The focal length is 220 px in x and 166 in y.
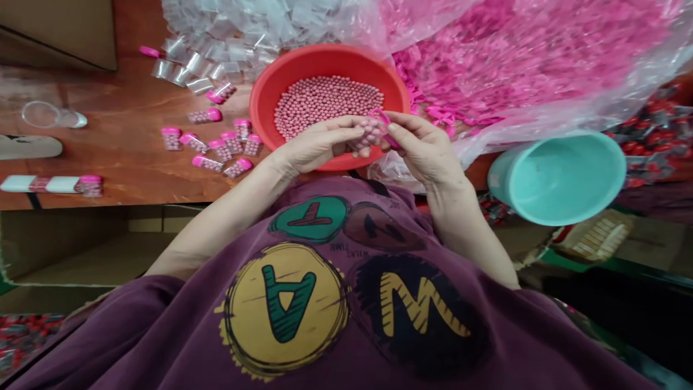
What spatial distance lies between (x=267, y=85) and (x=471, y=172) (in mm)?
628

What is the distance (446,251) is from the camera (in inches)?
9.70

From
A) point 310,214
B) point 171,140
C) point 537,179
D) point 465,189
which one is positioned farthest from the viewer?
point 537,179

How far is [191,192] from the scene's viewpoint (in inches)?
20.86

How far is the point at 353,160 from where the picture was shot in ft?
1.641

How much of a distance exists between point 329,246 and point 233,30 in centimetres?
63.4

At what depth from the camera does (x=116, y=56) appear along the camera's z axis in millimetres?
378

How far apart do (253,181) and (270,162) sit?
0.039 m

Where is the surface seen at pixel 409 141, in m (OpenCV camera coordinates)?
(0.077, -0.088, 0.271)

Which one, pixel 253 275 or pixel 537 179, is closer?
pixel 253 275

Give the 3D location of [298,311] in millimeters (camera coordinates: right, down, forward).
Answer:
(-32, 100, 153)

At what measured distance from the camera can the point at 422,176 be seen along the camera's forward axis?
0.303 m

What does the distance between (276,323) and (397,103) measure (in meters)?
0.507

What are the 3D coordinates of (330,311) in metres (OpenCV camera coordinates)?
(-0.012, 0.100, 0.154)

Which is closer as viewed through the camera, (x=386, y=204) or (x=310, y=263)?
(x=310, y=263)

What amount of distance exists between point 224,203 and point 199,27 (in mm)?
506

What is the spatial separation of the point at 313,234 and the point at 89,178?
0.659 meters

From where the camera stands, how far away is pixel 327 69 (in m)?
0.439

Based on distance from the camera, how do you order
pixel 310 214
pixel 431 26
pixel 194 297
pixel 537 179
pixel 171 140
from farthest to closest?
pixel 537 179, pixel 171 140, pixel 431 26, pixel 310 214, pixel 194 297

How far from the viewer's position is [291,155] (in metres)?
0.254

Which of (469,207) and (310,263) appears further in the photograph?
(469,207)

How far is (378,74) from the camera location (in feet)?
1.411

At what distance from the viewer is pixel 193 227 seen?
0.265 meters
